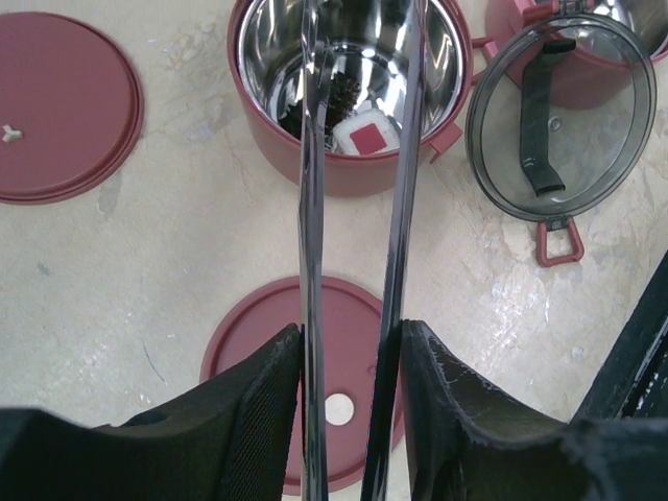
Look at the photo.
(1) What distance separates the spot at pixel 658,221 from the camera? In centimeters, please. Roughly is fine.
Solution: 36
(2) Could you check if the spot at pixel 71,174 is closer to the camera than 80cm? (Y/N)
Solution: Y
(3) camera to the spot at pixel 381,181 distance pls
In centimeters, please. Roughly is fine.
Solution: 31
